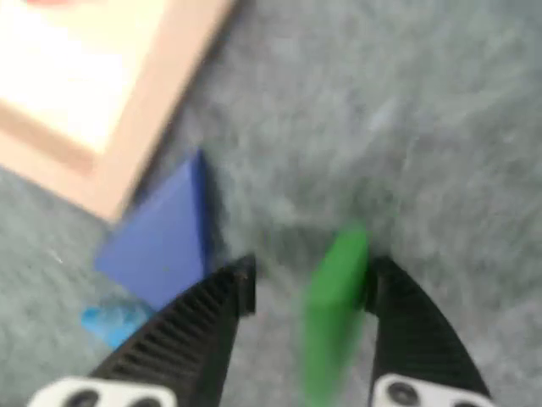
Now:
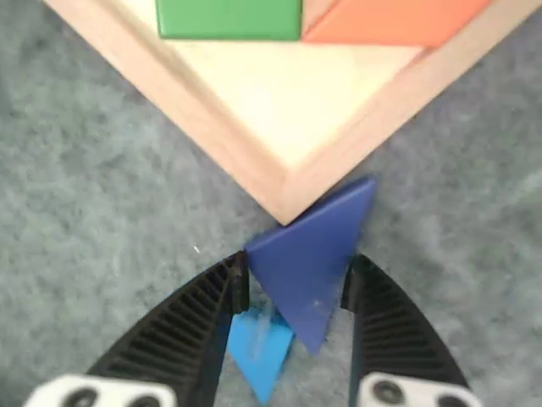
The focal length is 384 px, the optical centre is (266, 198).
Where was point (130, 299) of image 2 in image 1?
[25, 316]
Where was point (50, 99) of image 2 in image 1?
out of view
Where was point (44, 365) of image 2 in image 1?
out of view
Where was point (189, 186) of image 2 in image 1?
[19, 198]
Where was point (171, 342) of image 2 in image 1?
on the gripper
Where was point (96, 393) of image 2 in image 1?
on the gripper
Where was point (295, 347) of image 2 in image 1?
hidden
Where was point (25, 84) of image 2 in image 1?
out of view
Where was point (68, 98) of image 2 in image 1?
out of view
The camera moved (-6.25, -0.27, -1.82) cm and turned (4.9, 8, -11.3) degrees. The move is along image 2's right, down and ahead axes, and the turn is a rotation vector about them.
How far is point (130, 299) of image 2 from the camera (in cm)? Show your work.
In image 1: (25, 316)
Lens distortion: small
With the camera's turn undone = (25, 316) rotated by (-4.9, -8, 11.3) degrees = (-91, 306)
Shift in x = -91 − 130 = -221 px
Pixels from centre = -91 − 266 = -357 px
Depth = (focal length × move right − pixels from centre × move ahead) / shift = (384 × (-6.25) − (-357) × (-1.82)) / (-221) = (-2400 − 649.74) / (-221) = -3049.74 / (-221) = 13.8 cm
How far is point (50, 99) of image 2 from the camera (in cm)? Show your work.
In image 1: out of view, so can't triangulate
Estimated depth ≈ 11.0 cm
